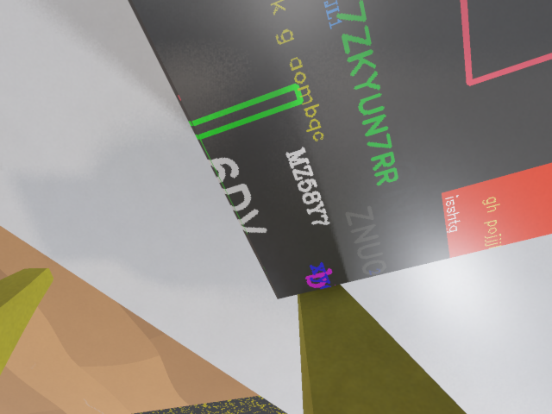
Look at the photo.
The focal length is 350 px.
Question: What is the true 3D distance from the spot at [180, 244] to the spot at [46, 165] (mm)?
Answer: 42 millimeters.

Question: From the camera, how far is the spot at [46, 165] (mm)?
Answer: 94 millimeters.

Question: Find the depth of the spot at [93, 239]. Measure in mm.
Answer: 107 millimeters.

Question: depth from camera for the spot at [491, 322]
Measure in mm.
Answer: 122 millimeters.

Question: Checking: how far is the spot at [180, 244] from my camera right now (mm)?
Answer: 107 millimeters.

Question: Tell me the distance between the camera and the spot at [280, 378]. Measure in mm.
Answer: 142 millimeters.

